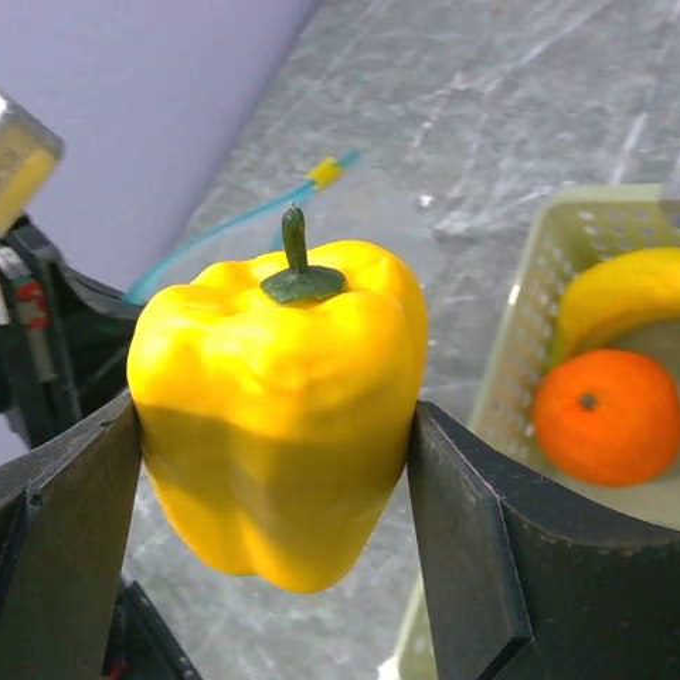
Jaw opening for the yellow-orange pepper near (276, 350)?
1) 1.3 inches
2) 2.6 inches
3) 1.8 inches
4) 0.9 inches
2)
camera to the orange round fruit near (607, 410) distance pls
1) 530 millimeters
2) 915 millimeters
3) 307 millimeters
3)
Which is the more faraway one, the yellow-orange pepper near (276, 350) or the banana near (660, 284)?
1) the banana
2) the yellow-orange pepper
1)
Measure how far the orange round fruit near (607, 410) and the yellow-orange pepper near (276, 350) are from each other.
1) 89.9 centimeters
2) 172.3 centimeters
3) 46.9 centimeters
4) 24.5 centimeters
4)
